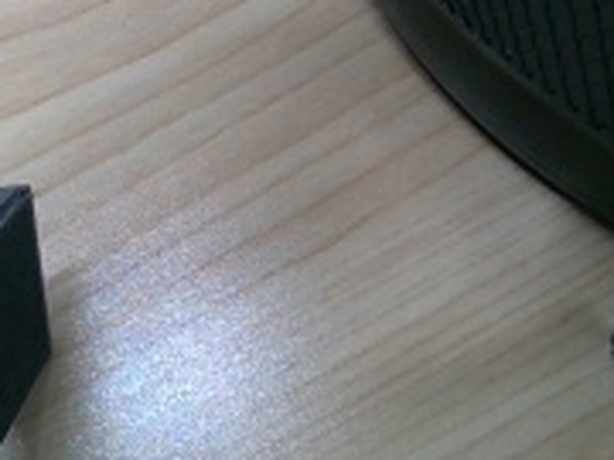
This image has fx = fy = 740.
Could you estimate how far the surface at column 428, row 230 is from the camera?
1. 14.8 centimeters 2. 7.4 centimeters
1
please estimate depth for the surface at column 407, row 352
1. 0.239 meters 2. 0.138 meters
2
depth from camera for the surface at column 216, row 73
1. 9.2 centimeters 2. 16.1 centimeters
2
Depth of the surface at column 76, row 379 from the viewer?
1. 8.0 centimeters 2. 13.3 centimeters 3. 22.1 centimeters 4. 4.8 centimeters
2
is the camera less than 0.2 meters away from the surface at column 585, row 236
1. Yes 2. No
1
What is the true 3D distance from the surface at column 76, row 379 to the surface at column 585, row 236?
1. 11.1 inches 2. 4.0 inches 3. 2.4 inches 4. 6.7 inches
2
